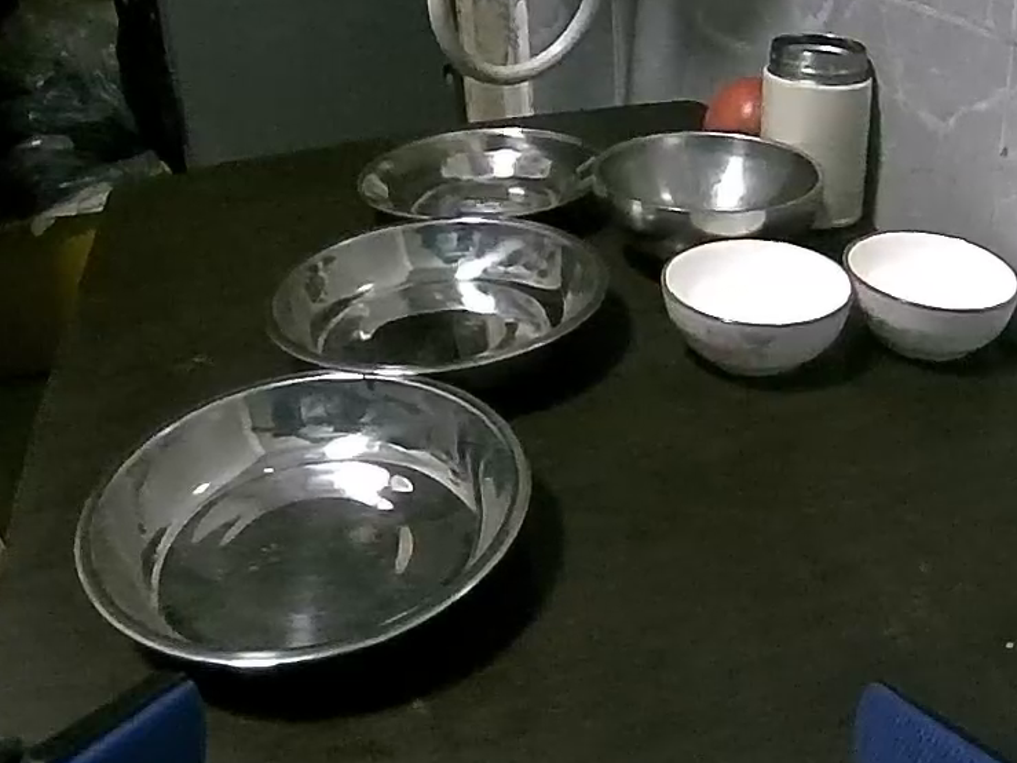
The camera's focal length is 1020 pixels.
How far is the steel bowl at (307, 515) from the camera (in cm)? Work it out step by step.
True span ≈ 16.4 cm
Opposite edges: (80, 578), (525, 459)
Span in the image = √((525 - 80)² + (578 - 459)²) = 461 px
Depth = focal length · true span / span in the image = 1020 · 16.4 / 461 = 36.3 cm
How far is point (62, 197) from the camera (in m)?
1.725
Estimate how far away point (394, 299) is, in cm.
53.1
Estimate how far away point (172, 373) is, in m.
0.495
